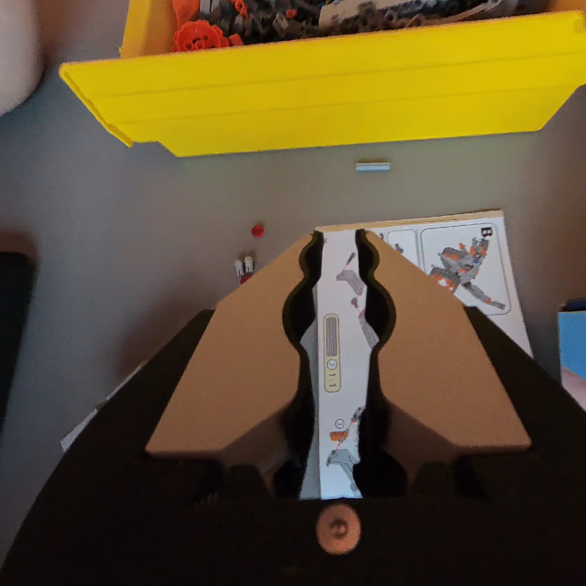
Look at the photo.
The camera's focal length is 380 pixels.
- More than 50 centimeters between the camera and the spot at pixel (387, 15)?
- No.
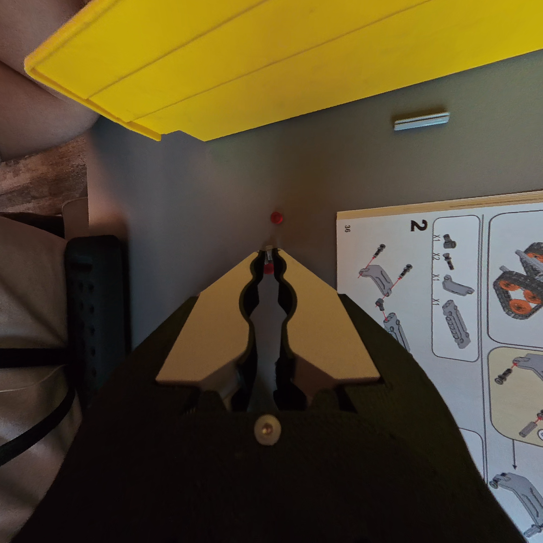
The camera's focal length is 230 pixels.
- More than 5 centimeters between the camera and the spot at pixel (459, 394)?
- Yes.
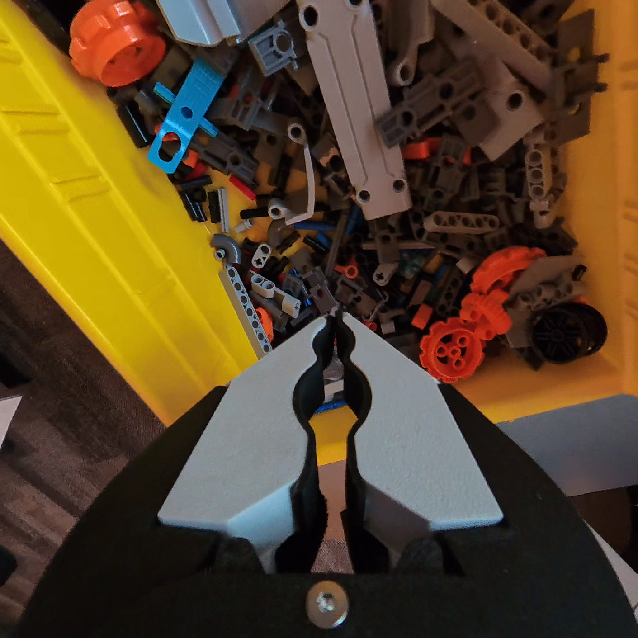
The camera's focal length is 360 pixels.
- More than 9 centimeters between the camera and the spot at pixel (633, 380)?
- Yes.
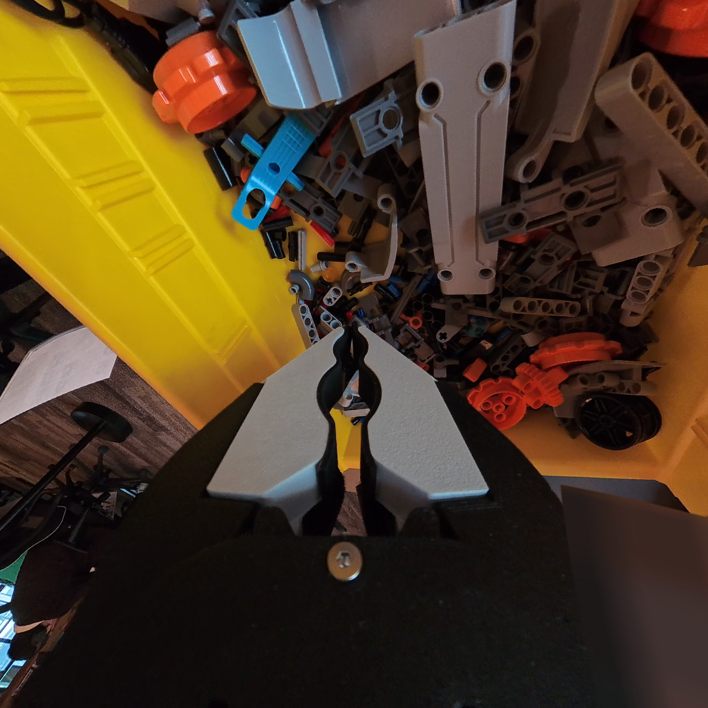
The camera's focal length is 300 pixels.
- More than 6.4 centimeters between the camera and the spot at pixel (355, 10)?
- Yes.
